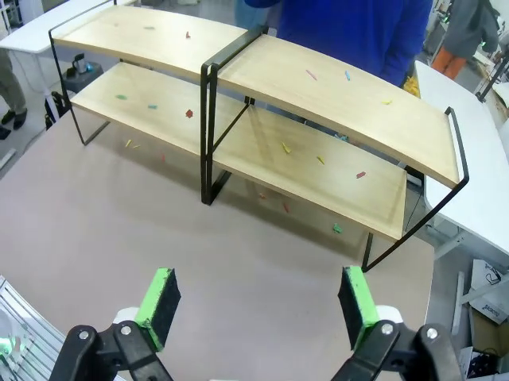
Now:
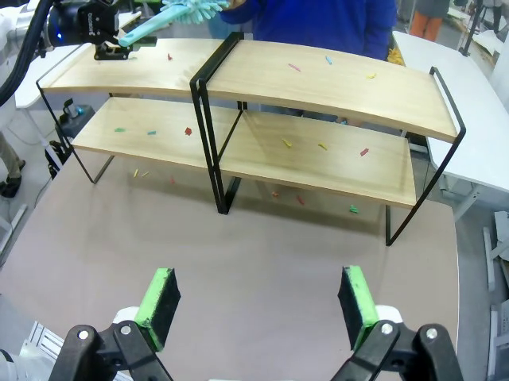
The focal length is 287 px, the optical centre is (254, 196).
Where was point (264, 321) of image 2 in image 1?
[224, 321]
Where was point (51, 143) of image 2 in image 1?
[53, 93]
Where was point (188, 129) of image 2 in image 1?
[189, 112]
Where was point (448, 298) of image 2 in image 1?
hidden
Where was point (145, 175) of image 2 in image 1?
[137, 148]
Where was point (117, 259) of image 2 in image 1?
[91, 226]
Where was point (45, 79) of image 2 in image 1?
[58, 30]
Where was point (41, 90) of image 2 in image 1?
[52, 40]
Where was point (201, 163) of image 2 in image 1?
[195, 149]
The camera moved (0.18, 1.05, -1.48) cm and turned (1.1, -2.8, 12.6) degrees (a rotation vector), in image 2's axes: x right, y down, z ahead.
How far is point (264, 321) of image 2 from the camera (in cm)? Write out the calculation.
In image 1: (224, 321)
Lens distortion: too large to triangulate
Depth by eye: about 53.4 cm
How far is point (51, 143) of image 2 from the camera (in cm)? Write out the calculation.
In image 1: (53, 93)
Lens distortion: too large to triangulate
Depth by eye: about 157.8 cm
